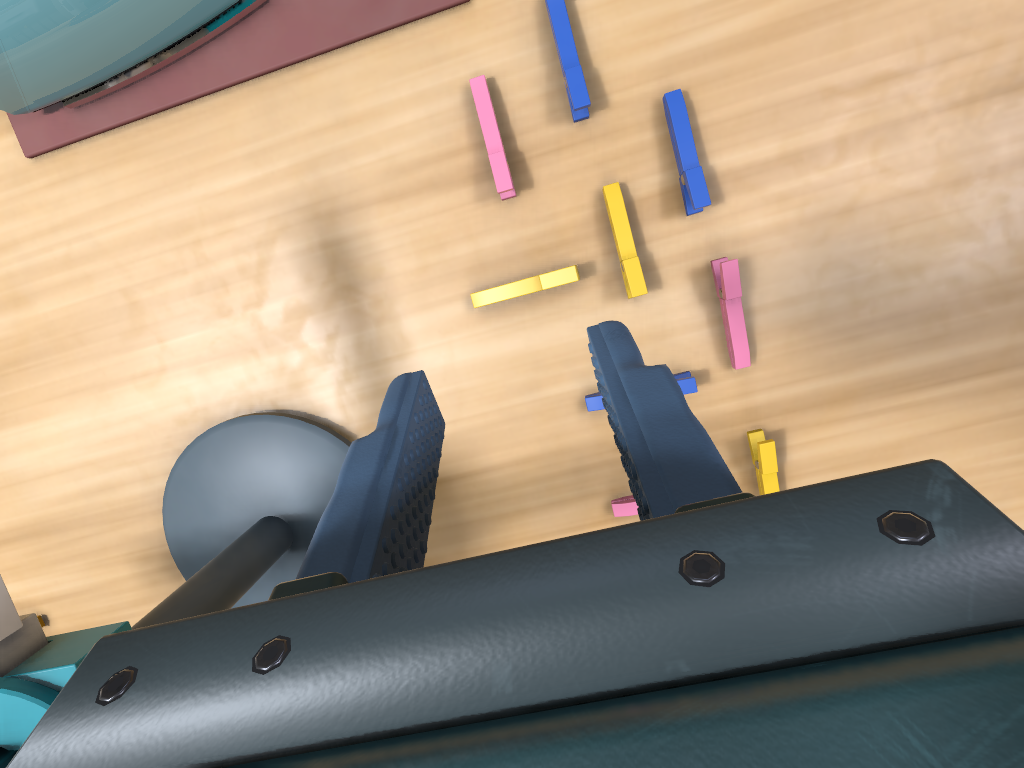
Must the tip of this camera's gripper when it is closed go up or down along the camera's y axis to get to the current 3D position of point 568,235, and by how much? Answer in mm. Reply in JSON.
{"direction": "up", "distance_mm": 96}

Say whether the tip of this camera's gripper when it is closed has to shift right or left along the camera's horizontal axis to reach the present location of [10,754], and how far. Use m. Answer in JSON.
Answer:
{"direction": "left", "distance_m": 0.186}

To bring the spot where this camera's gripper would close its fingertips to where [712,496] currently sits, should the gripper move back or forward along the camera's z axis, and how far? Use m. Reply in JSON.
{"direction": "back", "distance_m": 0.072}

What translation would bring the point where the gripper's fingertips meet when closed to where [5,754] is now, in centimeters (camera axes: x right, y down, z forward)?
(-18.8, 14.0, 4.4)

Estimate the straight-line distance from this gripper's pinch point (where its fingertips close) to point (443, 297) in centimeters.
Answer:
22.3

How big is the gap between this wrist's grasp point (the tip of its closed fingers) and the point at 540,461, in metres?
0.237

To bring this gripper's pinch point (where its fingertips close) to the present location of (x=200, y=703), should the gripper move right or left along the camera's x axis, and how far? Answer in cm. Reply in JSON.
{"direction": "left", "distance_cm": 3.5}

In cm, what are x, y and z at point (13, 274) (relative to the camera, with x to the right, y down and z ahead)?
(-36.1, -7.9, 38.3)

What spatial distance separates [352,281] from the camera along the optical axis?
36.5 cm

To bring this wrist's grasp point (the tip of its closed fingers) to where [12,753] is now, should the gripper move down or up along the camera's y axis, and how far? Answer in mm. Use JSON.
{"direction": "down", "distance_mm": 139}

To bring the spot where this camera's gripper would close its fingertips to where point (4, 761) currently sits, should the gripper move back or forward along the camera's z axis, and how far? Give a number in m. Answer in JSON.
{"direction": "forward", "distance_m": 0.041}

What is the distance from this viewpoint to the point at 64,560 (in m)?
0.430

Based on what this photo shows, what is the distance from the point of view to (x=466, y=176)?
13.60 inches

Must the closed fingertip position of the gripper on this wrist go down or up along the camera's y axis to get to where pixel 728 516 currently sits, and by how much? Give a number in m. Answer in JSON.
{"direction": "down", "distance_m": 0.017}

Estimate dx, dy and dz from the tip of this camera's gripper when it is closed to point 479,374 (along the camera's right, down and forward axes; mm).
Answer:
(-23, -5, 219)

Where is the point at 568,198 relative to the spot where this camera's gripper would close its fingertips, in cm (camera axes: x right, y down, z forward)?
(3.6, -11.8, 19.1)

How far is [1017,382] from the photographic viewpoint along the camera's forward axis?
34.5 centimetres
